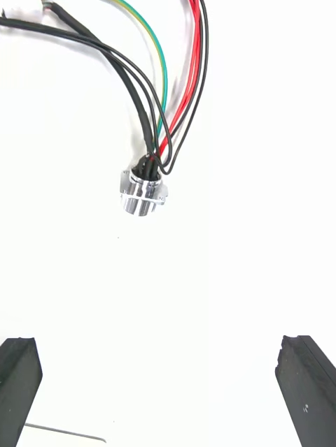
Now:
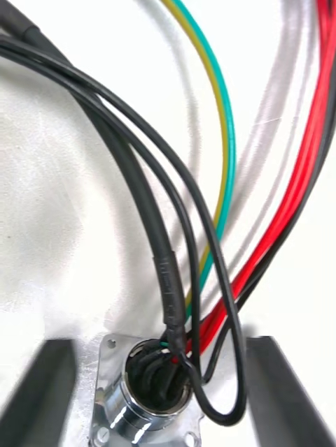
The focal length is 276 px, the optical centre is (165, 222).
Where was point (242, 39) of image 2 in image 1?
[168, 26]
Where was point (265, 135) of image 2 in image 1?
[184, 67]
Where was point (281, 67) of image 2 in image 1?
[186, 36]
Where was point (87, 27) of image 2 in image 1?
[106, 27]
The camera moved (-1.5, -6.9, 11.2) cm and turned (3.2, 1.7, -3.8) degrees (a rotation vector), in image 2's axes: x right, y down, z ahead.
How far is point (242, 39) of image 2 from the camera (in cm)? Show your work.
Match in image 1: (168, 26)
Lens distortion: too large to triangulate
Estimated depth ≈ 7.2 cm
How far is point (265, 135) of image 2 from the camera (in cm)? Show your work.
Match in image 1: (184, 67)
Lens distortion: small
With the camera's turn undone = (184, 67) rotated by (-3.2, -1.7, 3.8) degrees = (185, 88)
Parallax in x = 185 − 265 = -80 px
Pixels from centre = 185 − 165 = 20 px
Depth = (focal length × move right − pixels from centre × move ahead) ÷ parallax = (276 × (-1.5) − 20 × 11.2) ÷ (-80) = (-414 − 224) ÷ (-80) = -638 ÷ (-80) = 8.0 cm
